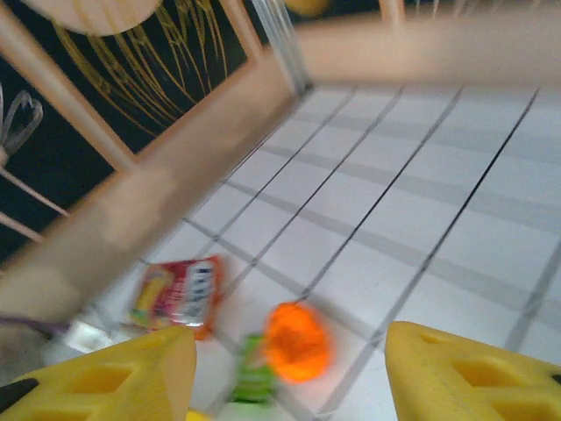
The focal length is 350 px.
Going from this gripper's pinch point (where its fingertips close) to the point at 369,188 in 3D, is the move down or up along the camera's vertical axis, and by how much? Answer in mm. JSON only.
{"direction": "up", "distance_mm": 71}

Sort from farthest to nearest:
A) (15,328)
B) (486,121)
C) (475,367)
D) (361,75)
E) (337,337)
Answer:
1. (361,75)
2. (15,328)
3. (486,121)
4. (337,337)
5. (475,367)

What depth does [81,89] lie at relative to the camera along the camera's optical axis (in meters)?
0.55

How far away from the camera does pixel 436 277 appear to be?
361mm

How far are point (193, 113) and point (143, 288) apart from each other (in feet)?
1.18

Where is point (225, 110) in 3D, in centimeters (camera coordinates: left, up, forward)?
(11.4, 21.5, 72.2)

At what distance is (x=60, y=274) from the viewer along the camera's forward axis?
599 millimetres

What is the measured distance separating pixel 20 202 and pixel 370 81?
0.65 m

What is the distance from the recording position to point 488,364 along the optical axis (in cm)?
6.9

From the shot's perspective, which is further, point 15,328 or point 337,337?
point 15,328

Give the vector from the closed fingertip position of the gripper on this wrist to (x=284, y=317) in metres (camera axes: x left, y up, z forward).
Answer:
(-0.002, -0.066, 0.243)

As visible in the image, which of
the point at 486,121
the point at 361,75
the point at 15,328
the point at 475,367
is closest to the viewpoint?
the point at 475,367

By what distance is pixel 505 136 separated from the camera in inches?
17.61

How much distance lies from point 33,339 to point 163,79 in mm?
501

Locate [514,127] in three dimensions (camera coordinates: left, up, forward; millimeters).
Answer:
(-310, 114, 453)

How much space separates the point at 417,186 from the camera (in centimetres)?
45.2

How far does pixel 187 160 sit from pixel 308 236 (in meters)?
0.34

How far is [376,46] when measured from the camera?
621mm

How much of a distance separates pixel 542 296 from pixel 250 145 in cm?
54.3

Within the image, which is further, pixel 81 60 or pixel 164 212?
pixel 164 212

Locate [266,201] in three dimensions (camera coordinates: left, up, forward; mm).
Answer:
(22, 21, 562)

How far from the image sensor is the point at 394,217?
434 mm

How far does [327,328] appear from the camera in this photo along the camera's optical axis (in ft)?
1.22

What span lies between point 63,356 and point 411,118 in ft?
2.13

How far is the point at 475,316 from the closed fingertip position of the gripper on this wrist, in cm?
29.6

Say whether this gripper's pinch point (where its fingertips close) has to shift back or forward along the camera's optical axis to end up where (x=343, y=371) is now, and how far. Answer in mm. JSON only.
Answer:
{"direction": "forward", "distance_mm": 243}

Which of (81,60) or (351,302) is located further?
(81,60)
